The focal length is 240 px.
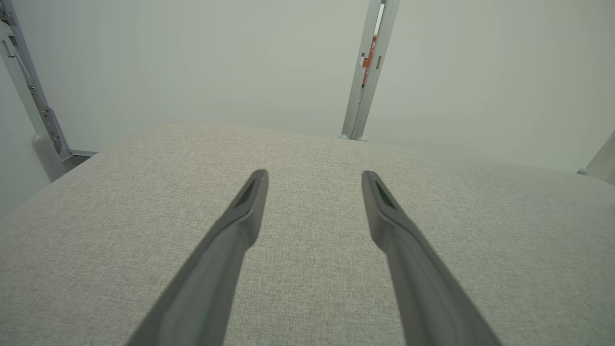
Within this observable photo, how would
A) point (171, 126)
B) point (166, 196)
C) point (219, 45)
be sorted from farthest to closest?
point (219, 45)
point (171, 126)
point (166, 196)

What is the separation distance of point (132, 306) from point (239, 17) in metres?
0.69

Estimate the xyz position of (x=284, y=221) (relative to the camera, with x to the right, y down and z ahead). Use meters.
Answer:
(-0.024, 0.060, 0.248)

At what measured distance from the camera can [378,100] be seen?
743 mm

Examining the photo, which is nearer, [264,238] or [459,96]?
[264,238]

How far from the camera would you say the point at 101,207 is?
241 millimetres

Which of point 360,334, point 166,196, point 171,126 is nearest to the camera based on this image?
point 360,334

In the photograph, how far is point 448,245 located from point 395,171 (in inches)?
5.49

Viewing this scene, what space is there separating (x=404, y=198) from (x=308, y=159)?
0.483 feet

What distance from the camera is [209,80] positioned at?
2.334ft

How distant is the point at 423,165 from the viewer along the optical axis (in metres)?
0.40

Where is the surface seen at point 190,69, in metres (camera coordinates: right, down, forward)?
(-0.353, -0.288, 0.694)

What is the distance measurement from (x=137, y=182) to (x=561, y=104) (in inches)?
46.40

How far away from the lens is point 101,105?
74.8cm

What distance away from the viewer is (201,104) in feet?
2.46

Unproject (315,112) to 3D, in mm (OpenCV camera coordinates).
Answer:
(26, -173, 762)

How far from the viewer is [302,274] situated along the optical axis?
0.666 feet

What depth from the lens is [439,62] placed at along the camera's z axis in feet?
2.23

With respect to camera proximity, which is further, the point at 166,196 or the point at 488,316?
the point at 166,196

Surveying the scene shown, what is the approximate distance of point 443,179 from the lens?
0.36 meters

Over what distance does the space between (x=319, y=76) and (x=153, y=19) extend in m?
0.49

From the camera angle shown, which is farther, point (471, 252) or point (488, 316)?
point (471, 252)

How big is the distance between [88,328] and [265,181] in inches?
7.12
